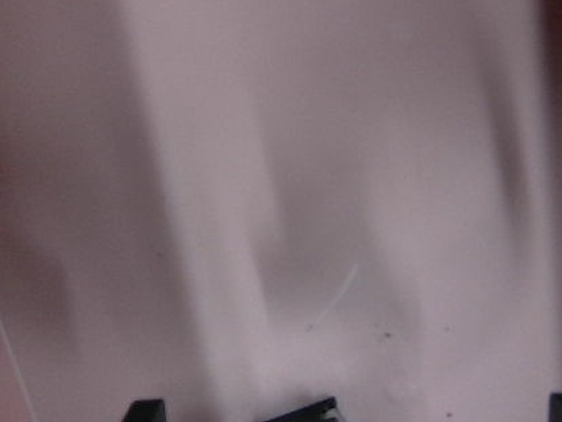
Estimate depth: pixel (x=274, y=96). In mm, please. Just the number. 154
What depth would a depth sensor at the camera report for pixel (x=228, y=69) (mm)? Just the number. 153
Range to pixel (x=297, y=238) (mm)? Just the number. 167
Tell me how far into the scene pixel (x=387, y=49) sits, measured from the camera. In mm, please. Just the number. 149
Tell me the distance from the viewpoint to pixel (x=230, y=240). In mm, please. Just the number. 168
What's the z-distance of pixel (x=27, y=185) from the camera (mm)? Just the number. 165
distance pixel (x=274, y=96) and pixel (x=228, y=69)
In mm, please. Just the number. 13
